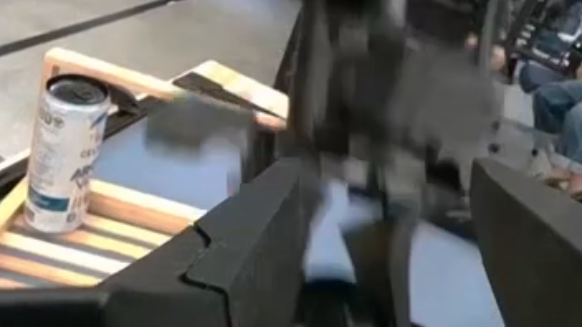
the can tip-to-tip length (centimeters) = 15.2
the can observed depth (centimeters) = 48.4
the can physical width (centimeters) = 5.6
